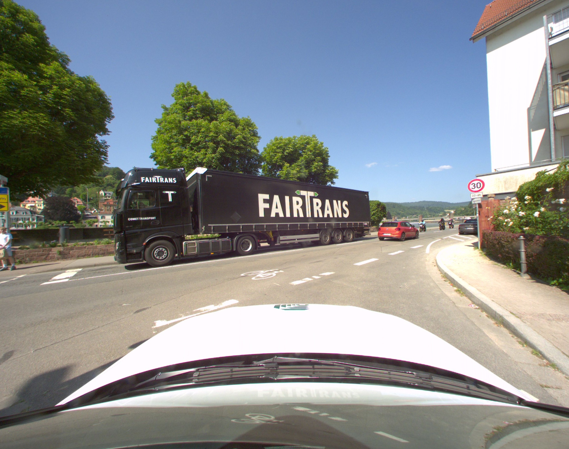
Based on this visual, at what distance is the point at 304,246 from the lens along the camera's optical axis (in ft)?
44.5

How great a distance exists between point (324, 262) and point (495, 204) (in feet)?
25.5

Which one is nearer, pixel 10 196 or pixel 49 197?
pixel 10 196

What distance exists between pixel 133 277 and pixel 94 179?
12600 mm

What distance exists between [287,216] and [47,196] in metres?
19.1

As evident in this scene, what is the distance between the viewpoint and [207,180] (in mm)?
9122

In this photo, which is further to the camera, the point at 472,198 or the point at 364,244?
the point at 364,244

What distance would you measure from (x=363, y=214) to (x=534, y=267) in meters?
12.7

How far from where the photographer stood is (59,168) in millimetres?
12682

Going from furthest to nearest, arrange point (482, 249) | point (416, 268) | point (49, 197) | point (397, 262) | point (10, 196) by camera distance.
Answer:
point (49, 197) > point (10, 196) > point (482, 249) > point (397, 262) > point (416, 268)

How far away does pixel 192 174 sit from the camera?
33.5 ft

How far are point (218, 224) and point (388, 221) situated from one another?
39.4 ft

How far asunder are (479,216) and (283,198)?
9.20 metres

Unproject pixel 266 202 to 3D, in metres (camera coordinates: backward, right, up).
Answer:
(-11.47, -1.17, 1.11)

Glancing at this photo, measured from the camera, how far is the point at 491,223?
28.1 ft

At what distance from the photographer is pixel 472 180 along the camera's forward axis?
30.4 ft

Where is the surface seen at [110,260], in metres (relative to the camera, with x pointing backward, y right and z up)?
(-10.41, -8.72, -1.79)

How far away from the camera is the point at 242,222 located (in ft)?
34.1

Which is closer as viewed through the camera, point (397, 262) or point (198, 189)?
point (397, 262)

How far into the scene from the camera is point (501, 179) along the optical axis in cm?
913

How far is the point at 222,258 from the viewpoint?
10030 mm

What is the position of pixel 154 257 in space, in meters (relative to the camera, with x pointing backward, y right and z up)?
(-8.16, -5.12, -1.29)

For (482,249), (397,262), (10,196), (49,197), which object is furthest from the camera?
(49,197)
